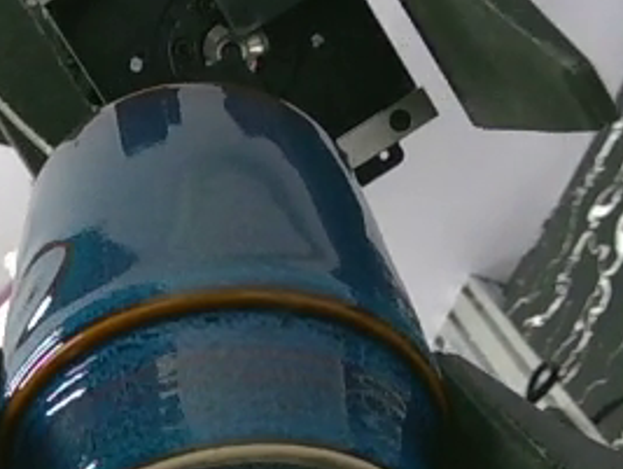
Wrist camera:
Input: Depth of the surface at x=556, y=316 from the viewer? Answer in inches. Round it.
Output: Maybe 29 in.
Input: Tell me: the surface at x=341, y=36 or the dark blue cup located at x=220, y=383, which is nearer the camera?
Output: The dark blue cup located at x=220, y=383, it seems.
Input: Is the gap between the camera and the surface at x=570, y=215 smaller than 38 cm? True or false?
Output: False.
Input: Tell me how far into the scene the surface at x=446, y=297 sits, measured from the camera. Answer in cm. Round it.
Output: Roughly 91 cm.
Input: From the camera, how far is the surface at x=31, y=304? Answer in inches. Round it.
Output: That's 5 in.
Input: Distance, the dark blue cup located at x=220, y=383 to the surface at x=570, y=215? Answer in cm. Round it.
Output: roughly 71 cm
